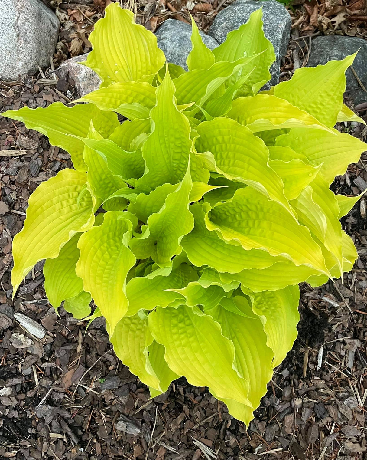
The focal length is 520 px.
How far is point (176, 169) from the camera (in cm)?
88.5
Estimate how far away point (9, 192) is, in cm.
117.9
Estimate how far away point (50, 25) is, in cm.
122.1
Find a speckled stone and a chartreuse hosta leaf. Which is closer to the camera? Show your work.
Speckled stone: pixel (178, 41), depth ≈ 117.5 cm
Chartreuse hosta leaf: pixel (51, 221), depth ≈ 87.7 cm
Depths: 87.7 < 117.5
Closer to the camera: chartreuse hosta leaf
